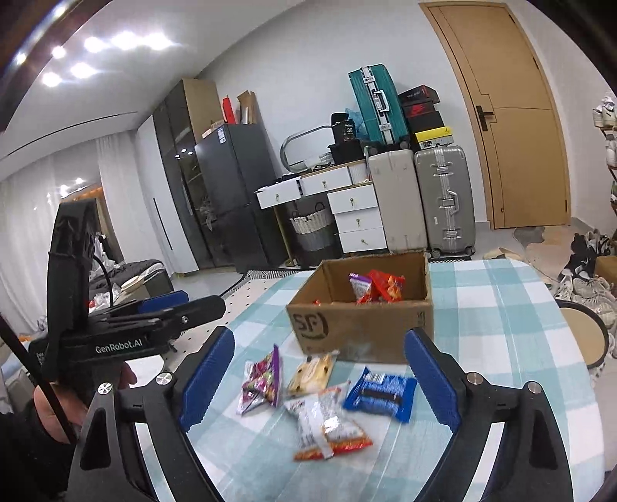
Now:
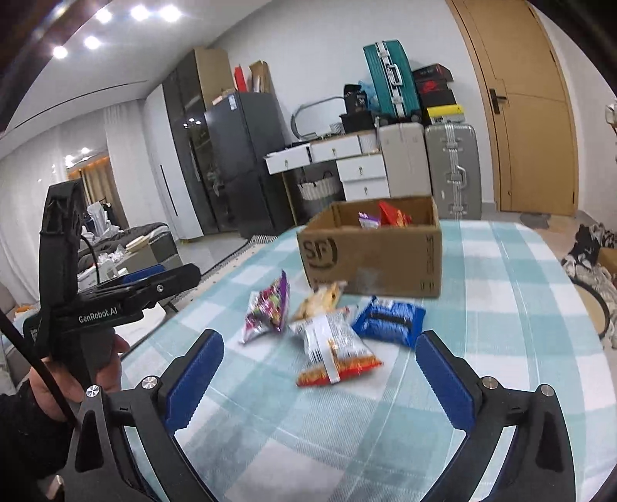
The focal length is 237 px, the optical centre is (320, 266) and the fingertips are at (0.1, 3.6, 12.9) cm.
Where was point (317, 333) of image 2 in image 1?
[309, 417]
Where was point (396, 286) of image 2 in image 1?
[388, 354]
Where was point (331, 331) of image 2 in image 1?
[323, 416]
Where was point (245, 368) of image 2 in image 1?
[245, 438]
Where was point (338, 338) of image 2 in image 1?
[329, 421]
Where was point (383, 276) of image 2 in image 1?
[375, 346]
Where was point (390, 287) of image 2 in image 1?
[382, 355]
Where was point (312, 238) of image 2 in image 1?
[302, 312]
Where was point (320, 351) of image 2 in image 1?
[313, 436]
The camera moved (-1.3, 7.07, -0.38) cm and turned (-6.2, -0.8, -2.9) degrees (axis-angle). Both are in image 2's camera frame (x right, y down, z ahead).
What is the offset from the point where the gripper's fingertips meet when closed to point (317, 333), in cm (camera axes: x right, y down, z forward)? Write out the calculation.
Same point in image 1: (309, 417)
Lens distortion: too large to triangulate
Depth ≈ 25.4 cm
Right of the camera ≈ -0.3 cm
Down from the camera ≈ 7.4 cm
From the fingertips = (right, down, depth) - fingertips = (-0.3, 7.4, 25.4) - (0.1, 3.6, 12.9) = (-0.4, 3.8, 12.5) cm
Between the fingers? no
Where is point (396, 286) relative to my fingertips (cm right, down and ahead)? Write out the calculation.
Same point in image 1: (388, 354)
Lens distortion: too large to triangulate
Depth ≈ 33.4 cm
Right of the camera ≈ 11.1 cm
Down from the camera ≈ 2.9 cm
From the fingertips = (right, down, depth) - fingertips = (11.1, 2.9, 33.4) - (0.1, 3.6, 12.9) = (11.0, -0.7, 20.5) cm
Between the fingers? no
